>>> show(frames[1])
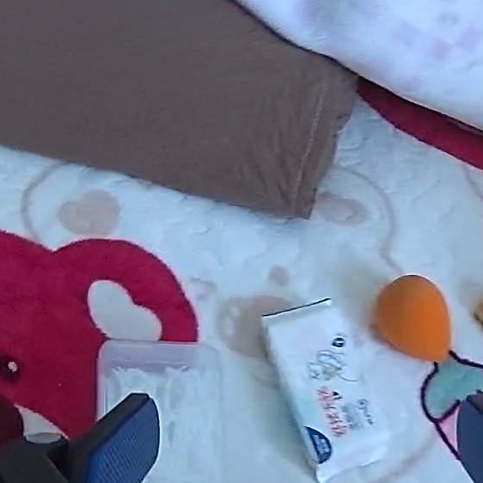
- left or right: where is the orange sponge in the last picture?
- Right
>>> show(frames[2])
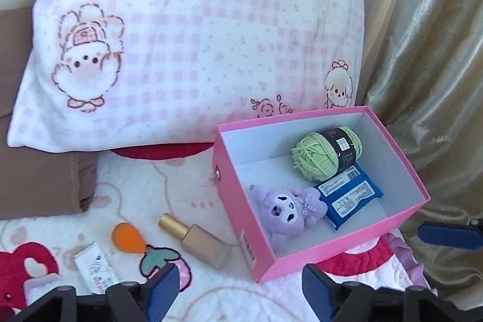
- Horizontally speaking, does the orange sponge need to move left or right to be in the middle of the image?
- Right
